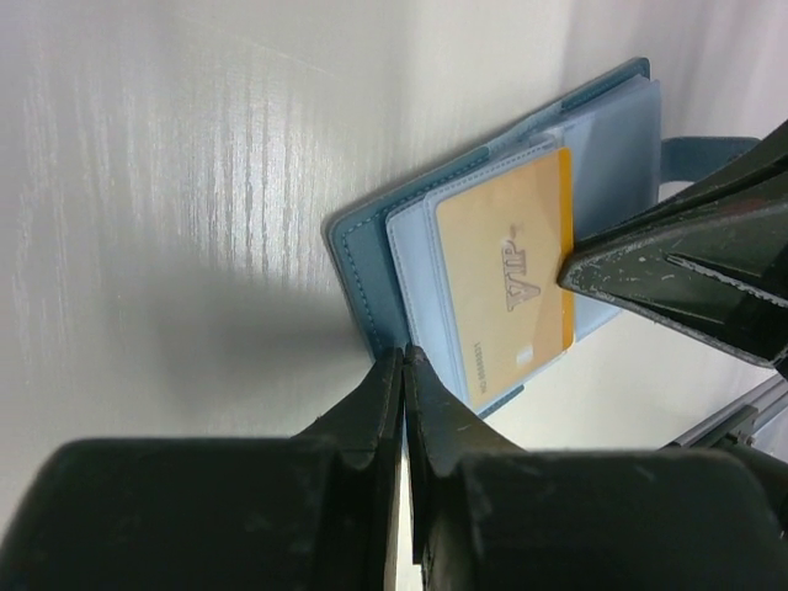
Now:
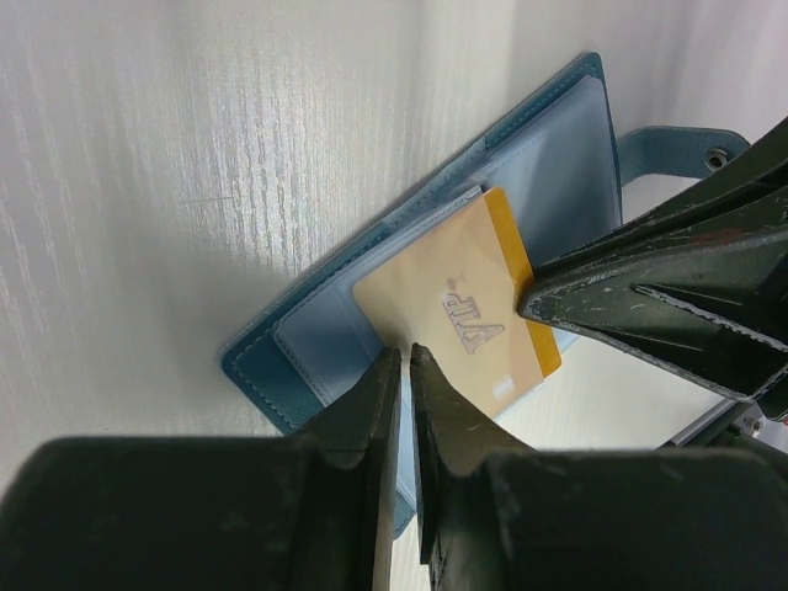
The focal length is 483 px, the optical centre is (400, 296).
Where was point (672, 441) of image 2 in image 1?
[677, 442]
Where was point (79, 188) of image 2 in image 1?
[272, 46]
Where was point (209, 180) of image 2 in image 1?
[363, 66]
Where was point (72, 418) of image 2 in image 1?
[226, 262]
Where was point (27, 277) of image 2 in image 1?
[221, 116]
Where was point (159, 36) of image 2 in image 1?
out of view
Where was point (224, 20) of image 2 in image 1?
out of view
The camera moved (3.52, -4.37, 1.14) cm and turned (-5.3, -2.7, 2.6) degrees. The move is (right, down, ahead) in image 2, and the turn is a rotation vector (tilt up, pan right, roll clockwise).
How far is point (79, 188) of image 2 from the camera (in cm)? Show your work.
In image 1: (272, 46)
Lens distortion: small
With the camera's turn undone = (272, 46) rotated by (5.3, 2.7, -2.6) degrees = (277, -4)
Disparity in x = 277 - 79 = 198 px
Pixels from centre = 277 - 400 = -123 px
Depth = (focal length * move right - pixels from centre * move ahead) / disparity = (483 * 3.52 - (-123) * 1.14) / 198 = (1700.16 - (-140.22)) / 198 = 1840.38 / 198 = 9.3 cm
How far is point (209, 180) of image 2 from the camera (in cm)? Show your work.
In image 1: (363, 66)
Lens distortion: small
With the camera's turn undone = (363, 66) rotated by (5.3, 2.7, -2.6) degrees = (373, 11)
Disparity in y = 11 - 180 = -169 px
Pixels from centre = 11 - 296 = -285 px
Depth = (focal length * move down - pixels from centre * move ahead) / disparity = (483 * (-4.37) - (-285) * 1.14) / (-169) = (-2110.71 - (-324.9)) / (-169) = -1785.81 / (-169) = 10.6 cm
